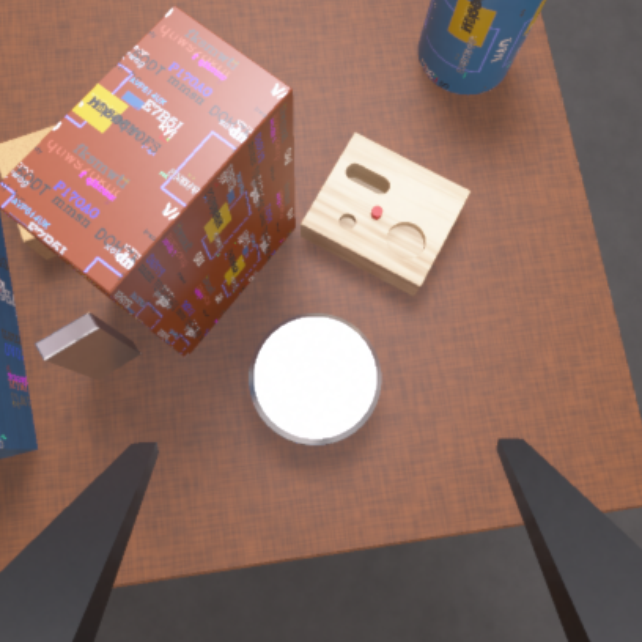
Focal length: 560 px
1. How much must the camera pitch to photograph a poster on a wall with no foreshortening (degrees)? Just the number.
76
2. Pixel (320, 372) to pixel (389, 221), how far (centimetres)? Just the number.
11.9
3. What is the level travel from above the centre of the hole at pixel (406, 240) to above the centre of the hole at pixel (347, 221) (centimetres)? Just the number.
4.2
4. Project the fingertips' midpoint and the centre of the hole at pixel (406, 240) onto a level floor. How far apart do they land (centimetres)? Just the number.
15.6
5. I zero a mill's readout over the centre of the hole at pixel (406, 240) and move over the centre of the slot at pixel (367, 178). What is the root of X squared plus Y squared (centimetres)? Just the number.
5.2
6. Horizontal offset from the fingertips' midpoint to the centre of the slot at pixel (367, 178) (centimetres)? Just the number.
19.2
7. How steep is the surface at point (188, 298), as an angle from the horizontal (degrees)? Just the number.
90
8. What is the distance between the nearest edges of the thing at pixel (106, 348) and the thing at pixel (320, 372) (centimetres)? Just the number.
7.9
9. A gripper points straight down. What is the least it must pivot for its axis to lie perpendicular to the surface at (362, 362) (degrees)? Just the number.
0
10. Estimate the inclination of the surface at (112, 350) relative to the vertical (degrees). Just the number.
0
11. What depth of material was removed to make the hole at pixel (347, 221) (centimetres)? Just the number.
0.7
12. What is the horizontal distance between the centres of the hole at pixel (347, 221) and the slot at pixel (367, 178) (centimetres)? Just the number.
3.6
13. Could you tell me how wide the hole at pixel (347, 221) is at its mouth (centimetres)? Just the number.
1.2
